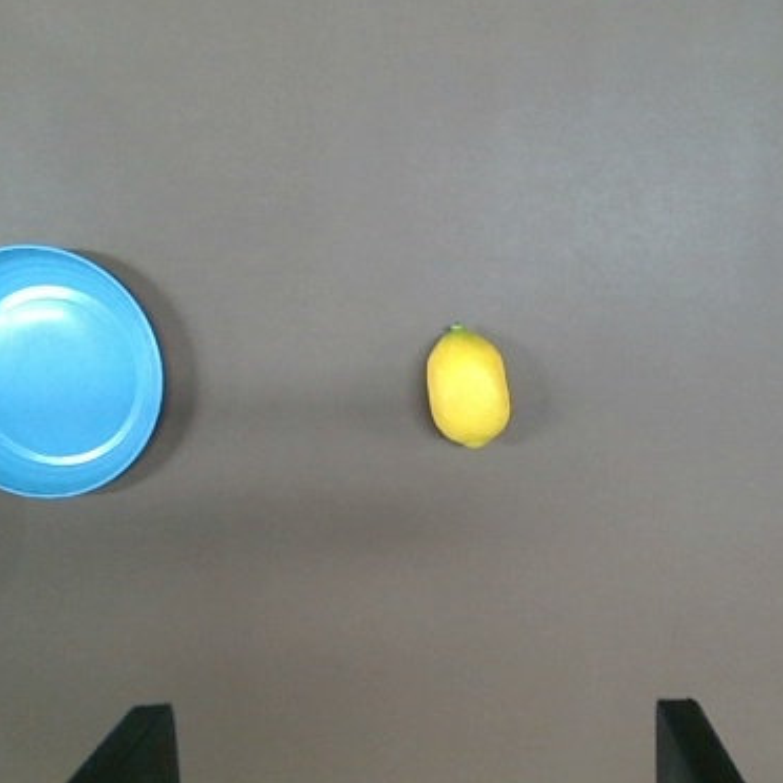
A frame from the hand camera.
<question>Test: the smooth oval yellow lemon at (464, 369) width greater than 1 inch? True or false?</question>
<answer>True.</answer>
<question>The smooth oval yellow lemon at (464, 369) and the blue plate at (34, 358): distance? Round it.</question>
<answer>14 inches.</answer>
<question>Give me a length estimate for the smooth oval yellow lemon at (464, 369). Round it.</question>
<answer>4 inches.</answer>
